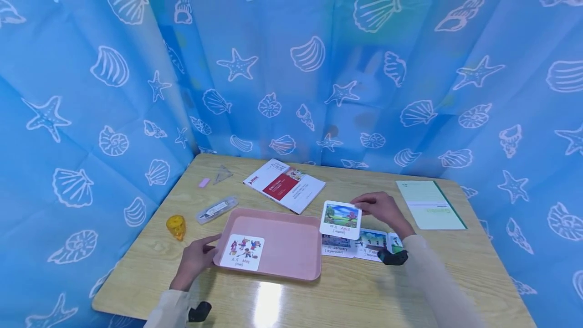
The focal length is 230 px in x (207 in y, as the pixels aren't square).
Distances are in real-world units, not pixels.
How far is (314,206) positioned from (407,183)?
0.36 metres

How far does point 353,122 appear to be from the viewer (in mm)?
719

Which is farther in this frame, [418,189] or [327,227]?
[418,189]

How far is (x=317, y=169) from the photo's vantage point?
0.85 meters

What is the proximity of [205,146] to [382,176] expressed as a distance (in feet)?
2.25

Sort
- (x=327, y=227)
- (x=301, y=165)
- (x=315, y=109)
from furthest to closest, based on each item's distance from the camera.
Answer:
(x=301, y=165)
(x=315, y=109)
(x=327, y=227)

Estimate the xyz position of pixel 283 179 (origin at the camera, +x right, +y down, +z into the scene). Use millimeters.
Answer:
(-9, 56, 798)

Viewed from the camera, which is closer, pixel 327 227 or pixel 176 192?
pixel 327 227

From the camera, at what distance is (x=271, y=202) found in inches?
28.70

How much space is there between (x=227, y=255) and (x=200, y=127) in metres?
0.48

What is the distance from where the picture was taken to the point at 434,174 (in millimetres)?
842

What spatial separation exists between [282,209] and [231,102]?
39.8 centimetres

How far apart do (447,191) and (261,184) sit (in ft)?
2.19

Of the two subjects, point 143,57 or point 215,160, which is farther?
point 215,160

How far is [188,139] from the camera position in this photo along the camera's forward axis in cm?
87.3

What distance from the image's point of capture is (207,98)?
2.269ft

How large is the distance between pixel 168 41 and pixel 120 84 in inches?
7.02

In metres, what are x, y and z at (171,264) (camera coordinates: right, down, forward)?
(-0.300, 0.286, 0.586)

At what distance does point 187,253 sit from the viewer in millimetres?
505

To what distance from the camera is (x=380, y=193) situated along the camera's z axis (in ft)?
1.86

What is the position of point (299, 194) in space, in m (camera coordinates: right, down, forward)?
(0.044, 0.108, 0.748)

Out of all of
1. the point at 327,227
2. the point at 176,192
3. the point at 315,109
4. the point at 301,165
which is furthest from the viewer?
the point at 301,165

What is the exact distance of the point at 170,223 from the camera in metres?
0.65
